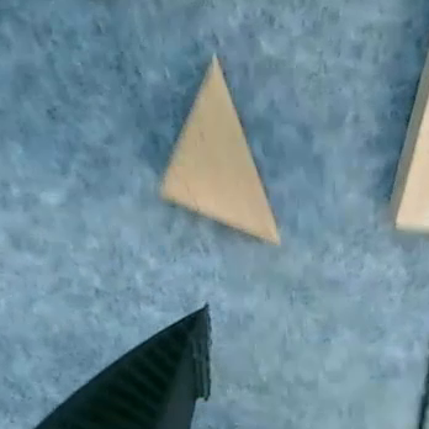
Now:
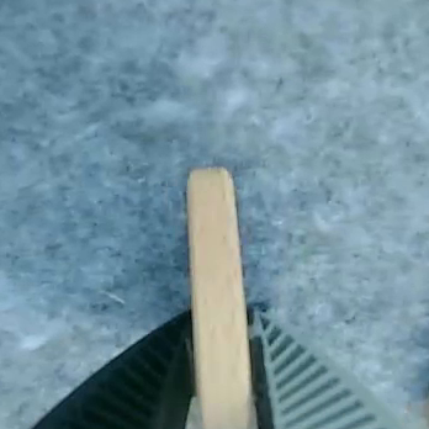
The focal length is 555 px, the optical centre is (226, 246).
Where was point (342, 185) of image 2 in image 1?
[281, 10]
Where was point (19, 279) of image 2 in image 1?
[31, 145]
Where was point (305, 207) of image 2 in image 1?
[253, 36]
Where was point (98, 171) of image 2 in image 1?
[74, 35]
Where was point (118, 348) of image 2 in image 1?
[123, 195]
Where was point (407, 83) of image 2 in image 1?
out of view
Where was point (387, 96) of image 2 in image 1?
out of view
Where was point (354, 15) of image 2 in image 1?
out of view
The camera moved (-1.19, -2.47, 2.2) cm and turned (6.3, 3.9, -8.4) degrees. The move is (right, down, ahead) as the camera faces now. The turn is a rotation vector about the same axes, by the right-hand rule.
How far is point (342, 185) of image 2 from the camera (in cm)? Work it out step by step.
In image 1: (281, 10)
Lens distortion: small
Without the rotation = (281, 10) rotated by (-6.3, -3.9, 8.4) degrees = (270, 87)
Shift in y = 87 - 185 = -98 px
Pixels from centre = 87 - 246 = -159 px
Depth = (focal length * move down - pixels from centre * move ahead) / shift = (555 * (-2.47) - (-159) * 2.2) / (-98) = (-1370.85 - (-349.8)) / (-98) = -1021.05 / (-98) = 10.4 cm
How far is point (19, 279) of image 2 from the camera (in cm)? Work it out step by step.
In image 1: (31, 145)
Lens distortion: small
Without the rotation = (31, 145) rotated by (-6.3, -3.9, 8.4) degrees = (4, 175)
Shift in y = 175 - 279 = -104 px
Pixels from centre = 175 - 246 = -71 px
Depth = (focal length * move down - pixels from centre * move ahead) / shift = (555 * (-2.47) - (-71) * 2.2) / (-104) = (-1370.85 - (-156.2)) / (-104) = -1214.65 / (-104) = 11.7 cm
